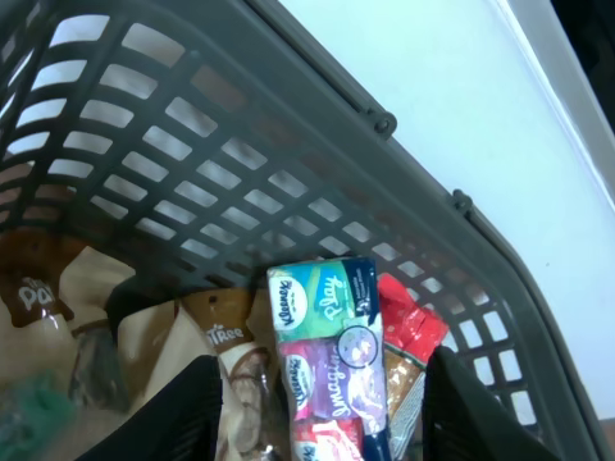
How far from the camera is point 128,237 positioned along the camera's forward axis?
282 mm

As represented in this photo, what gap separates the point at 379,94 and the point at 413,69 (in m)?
0.026

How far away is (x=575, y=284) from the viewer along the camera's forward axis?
1.395 ft

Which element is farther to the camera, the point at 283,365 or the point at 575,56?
the point at 575,56

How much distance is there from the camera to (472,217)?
30.7 cm

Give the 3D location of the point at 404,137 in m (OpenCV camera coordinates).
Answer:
(0.071, -0.069, 0.311)

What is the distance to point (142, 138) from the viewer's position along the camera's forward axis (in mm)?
222

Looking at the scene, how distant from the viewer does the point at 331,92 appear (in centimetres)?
21.3

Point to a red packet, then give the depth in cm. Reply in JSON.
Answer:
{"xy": [410, 324], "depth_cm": 35.5}

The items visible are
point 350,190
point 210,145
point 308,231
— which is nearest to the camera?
point 210,145

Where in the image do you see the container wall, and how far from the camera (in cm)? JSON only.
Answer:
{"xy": [204, 154], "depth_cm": 23.4}

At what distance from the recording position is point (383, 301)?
1.152 feet

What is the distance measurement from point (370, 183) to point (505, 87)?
0.115 meters

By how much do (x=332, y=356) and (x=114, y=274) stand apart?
0.529 feet

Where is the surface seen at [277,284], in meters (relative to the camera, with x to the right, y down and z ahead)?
(-0.021, 0.037, 0.285)

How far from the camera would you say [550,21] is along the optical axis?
0.886ft

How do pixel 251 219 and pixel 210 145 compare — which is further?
pixel 251 219

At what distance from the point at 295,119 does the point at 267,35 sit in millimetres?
46

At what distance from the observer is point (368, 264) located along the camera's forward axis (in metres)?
0.298
